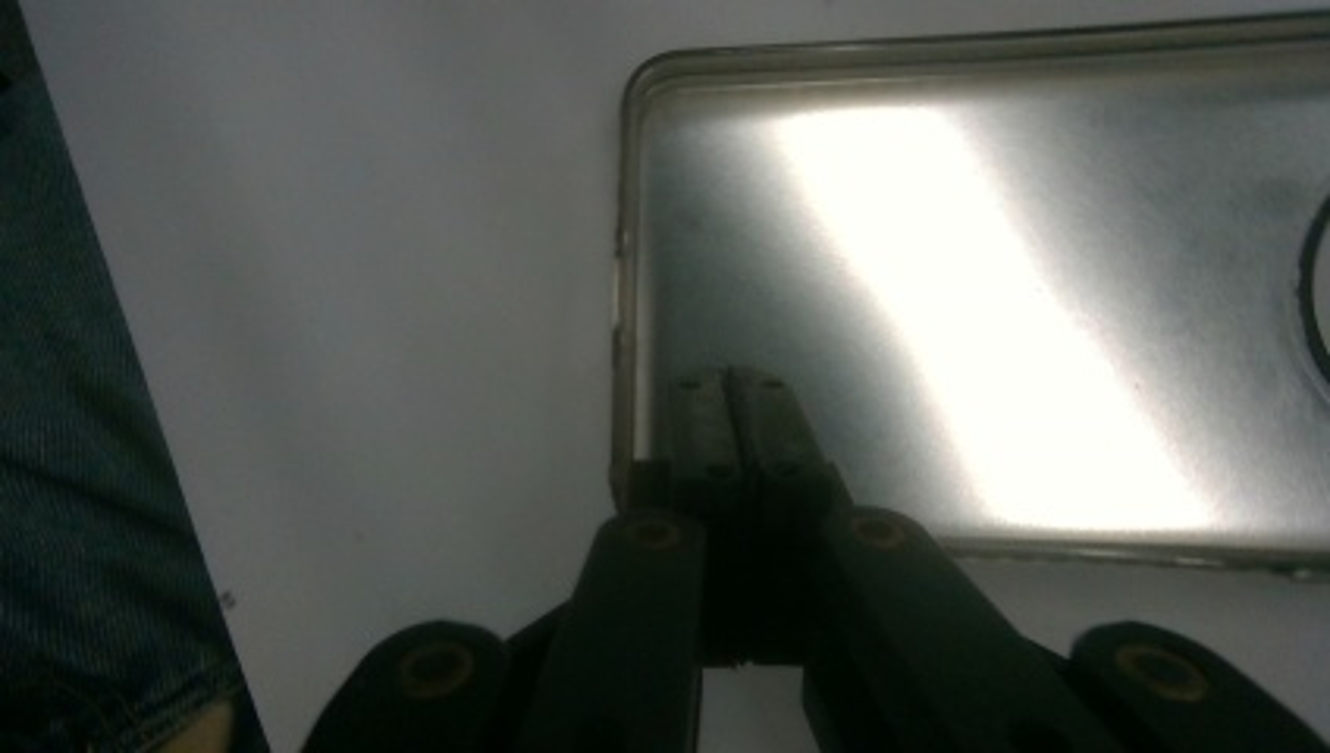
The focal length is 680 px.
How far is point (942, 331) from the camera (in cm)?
11.2
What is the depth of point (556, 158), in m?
0.12
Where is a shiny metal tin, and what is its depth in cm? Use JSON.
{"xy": [970, 227], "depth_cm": 11.2}
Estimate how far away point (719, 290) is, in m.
0.10
